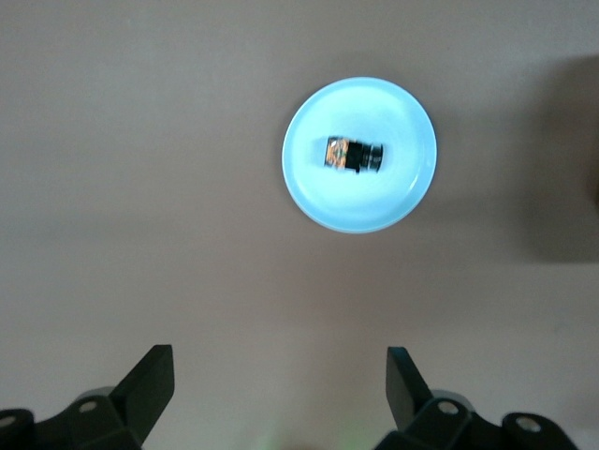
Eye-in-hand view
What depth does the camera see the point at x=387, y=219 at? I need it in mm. 468 millimeters.
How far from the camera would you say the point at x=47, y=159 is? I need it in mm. 475 millimeters.
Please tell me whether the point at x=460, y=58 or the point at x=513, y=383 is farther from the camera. The point at x=513, y=383.
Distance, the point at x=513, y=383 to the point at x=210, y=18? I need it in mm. 664 millimeters.
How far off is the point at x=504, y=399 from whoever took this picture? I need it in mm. 570 millimeters.
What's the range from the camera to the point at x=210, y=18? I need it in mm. 411 millimeters.
